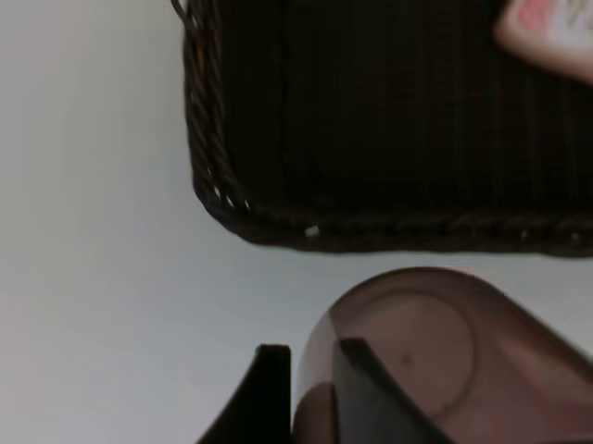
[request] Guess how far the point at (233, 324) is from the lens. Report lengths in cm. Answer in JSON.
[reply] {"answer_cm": 27.7}
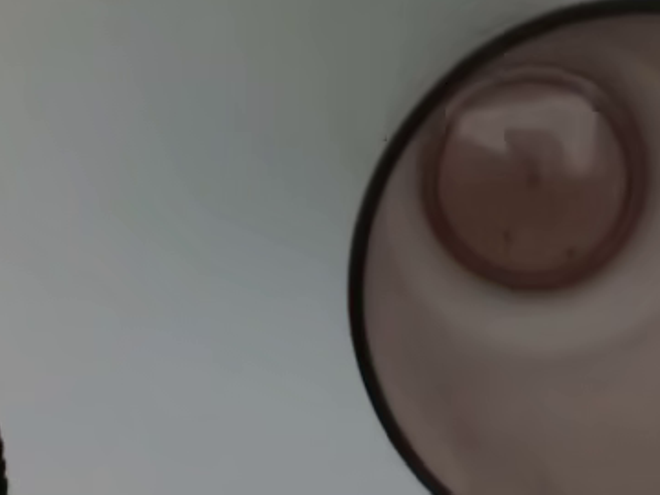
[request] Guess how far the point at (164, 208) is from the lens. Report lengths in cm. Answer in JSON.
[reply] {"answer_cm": 19.5}
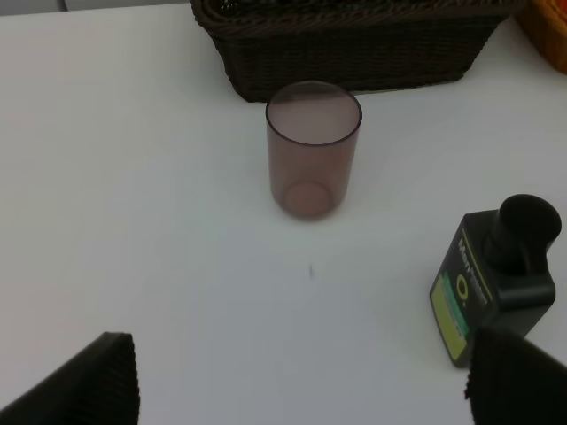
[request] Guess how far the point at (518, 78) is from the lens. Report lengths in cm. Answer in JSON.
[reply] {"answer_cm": 54.6}
